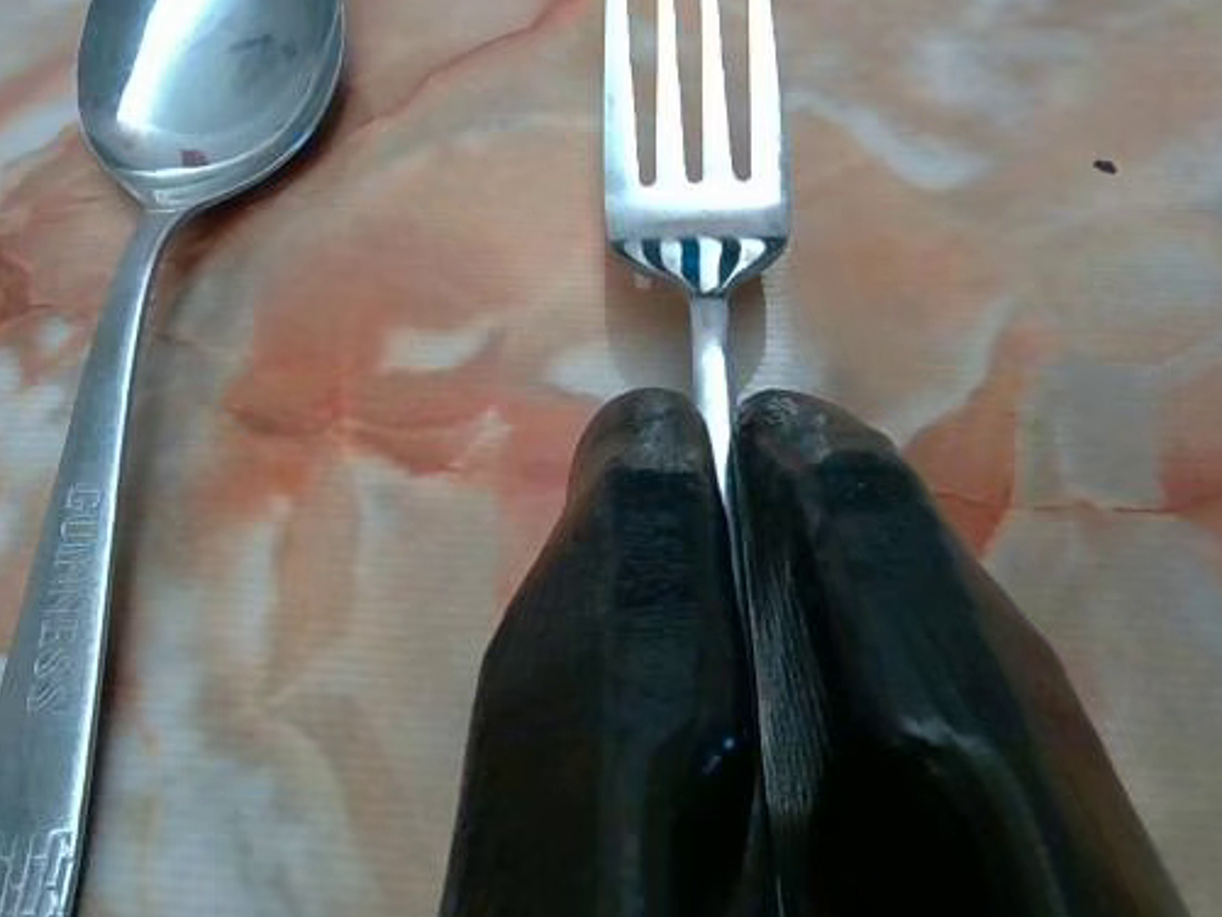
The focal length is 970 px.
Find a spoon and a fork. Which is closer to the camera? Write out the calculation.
Spoon: at (210, 54), depth ≈ 13.7 cm
Fork: at (703, 232), depth ≈ 11.6 cm
Comparison: 11.6 < 13.7
Closer: fork
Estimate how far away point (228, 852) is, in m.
0.09
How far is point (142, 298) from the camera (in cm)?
12.3
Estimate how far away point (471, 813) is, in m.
0.06
